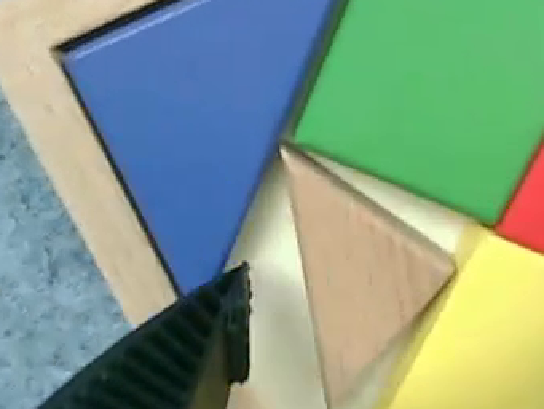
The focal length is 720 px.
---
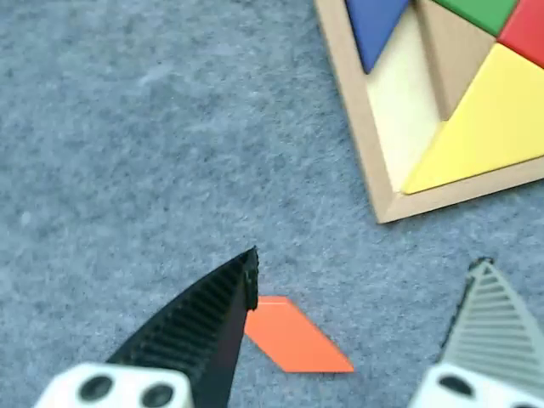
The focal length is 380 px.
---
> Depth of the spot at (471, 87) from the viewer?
approx. 15.5 cm
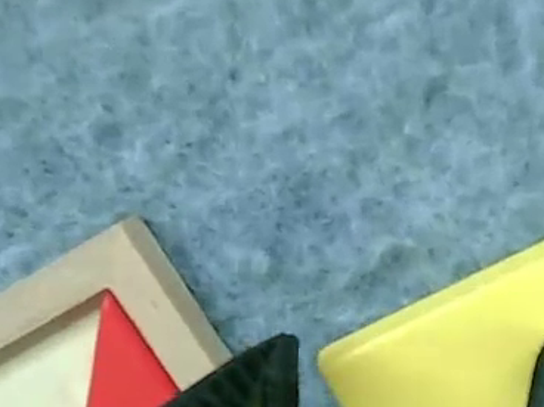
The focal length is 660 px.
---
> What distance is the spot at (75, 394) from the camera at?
approx. 14.6 cm
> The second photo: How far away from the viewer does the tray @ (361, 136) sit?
approx. 16.1 cm
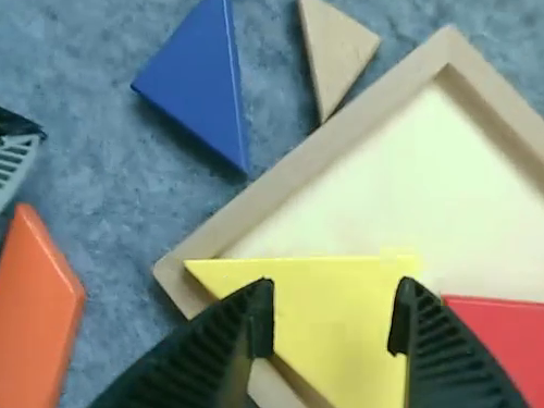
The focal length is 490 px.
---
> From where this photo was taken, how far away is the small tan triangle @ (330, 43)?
approx. 15.2 cm
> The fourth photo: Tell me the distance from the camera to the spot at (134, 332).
approx. 15.5 cm
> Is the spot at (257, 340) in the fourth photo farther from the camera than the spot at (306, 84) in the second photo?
no
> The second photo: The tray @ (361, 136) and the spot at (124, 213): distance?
approx. 11.1 cm
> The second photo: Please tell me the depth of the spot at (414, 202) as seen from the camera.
approx. 16.6 cm
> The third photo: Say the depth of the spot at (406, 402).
approx. 12.4 cm
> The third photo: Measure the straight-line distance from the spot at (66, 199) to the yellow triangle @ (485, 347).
approx. 8.5 cm
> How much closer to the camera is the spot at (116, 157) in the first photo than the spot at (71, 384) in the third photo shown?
3.2 cm
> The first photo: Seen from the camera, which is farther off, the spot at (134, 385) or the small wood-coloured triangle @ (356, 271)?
the small wood-coloured triangle @ (356, 271)
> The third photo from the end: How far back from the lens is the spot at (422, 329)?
approx. 18.7 cm
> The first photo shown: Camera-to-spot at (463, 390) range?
approx. 12.5 cm
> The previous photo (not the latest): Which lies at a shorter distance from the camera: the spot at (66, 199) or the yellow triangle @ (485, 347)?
the yellow triangle @ (485, 347)
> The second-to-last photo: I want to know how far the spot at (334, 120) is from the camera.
approx. 12.1 cm
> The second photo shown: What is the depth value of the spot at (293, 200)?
approx. 17.5 cm
